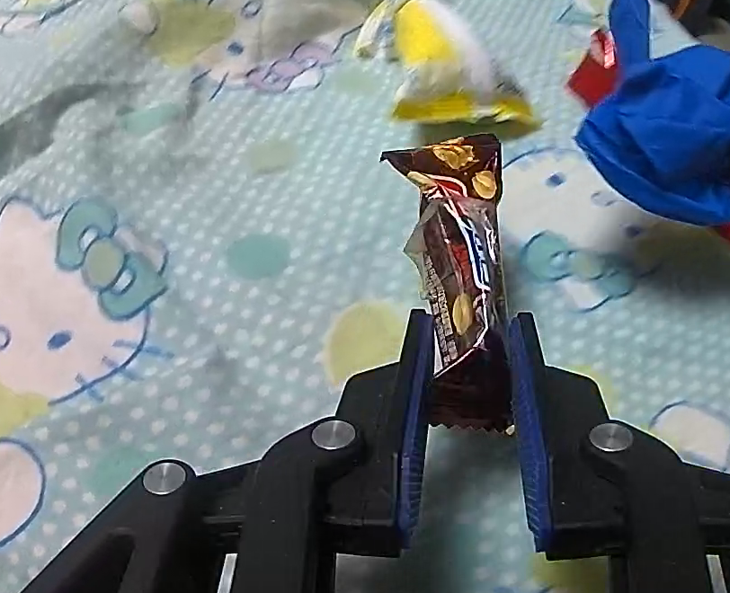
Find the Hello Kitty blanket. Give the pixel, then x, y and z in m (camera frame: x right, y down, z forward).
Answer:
(54, 144), at (-0.120, -0.050, 0.179)

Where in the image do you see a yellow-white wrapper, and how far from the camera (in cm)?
(449, 72), 19.3 cm

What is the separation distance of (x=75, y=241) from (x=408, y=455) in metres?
0.135

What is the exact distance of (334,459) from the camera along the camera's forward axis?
3.15 inches

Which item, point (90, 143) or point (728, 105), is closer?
point (728, 105)

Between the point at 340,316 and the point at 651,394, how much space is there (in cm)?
9.5

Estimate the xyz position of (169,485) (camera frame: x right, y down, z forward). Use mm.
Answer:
(-30, 29, 76)

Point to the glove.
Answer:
(674,135)

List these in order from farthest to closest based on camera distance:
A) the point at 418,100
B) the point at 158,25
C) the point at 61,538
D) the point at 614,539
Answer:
the point at 158,25 → the point at 418,100 → the point at 61,538 → the point at 614,539

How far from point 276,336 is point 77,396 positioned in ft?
0.199

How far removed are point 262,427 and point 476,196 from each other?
0.259 feet

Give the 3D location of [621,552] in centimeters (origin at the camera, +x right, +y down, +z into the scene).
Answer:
(3.2, 3.6, 6.4)

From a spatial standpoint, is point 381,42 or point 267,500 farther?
point 381,42

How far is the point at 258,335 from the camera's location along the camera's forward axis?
0.513 feet

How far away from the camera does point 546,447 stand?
80 mm

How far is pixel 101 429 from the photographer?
13.1 centimetres

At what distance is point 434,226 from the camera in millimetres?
128

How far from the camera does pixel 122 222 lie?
16.8 centimetres

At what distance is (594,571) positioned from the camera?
116mm

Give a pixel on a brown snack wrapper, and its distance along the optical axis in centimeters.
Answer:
(463, 252), 12.2 centimeters

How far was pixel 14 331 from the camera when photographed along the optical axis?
5.74 inches
